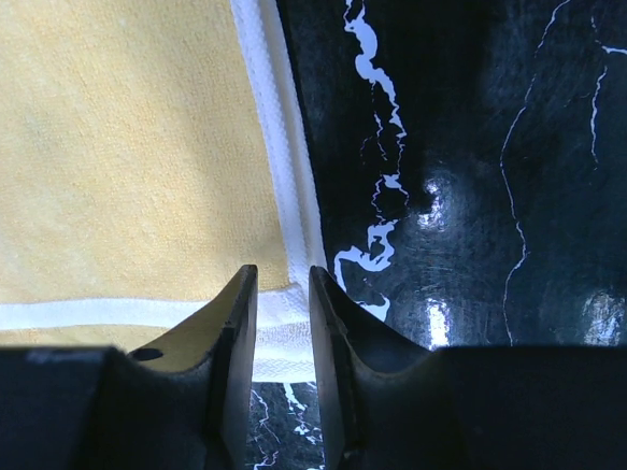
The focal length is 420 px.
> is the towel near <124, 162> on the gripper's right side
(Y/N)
N
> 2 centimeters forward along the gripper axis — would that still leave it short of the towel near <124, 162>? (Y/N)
Y
